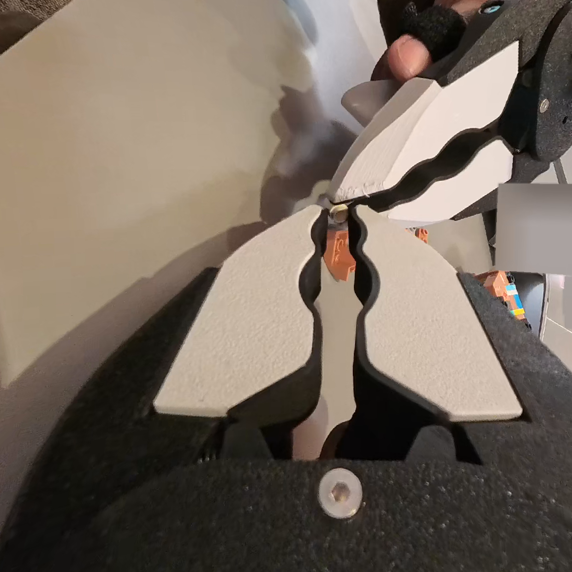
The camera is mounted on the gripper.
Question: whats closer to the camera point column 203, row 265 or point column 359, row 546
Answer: point column 359, row 546

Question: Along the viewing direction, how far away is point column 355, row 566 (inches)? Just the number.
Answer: 1.9

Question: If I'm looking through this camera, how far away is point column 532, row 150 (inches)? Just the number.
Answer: 6.1

